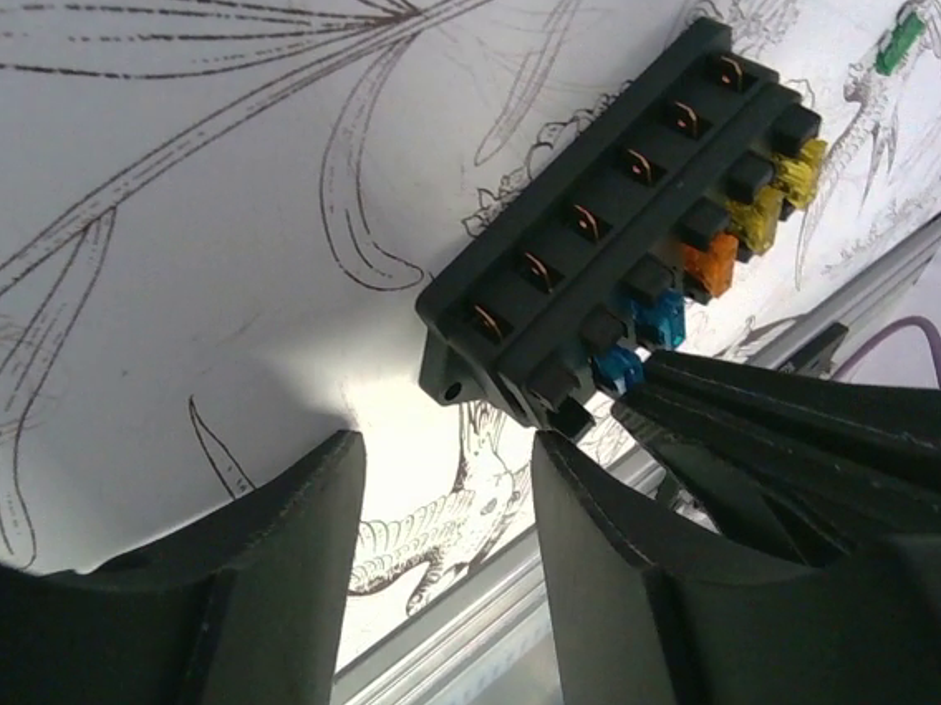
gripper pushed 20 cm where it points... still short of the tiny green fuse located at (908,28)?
no
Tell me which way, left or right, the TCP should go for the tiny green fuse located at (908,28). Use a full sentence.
Relative to my fingers, the tiny green fuse located at (908,28) is on my right.
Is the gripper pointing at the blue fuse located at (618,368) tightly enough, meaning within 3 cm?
no
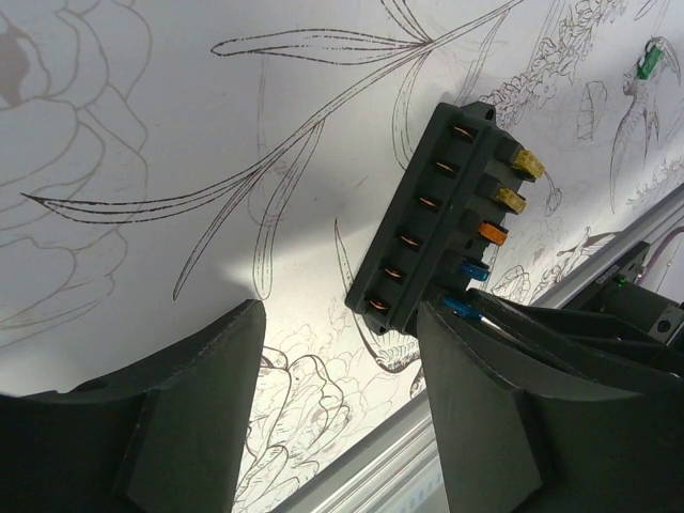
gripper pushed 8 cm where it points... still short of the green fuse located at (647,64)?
yes
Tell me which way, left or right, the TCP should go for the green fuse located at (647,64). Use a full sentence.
Relative to my fingers, the green fuse located at (647,64) is on my right.
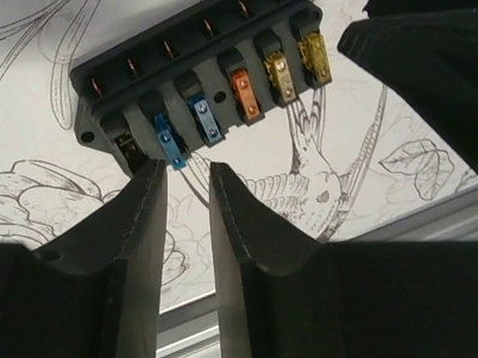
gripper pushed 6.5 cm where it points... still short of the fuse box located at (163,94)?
no
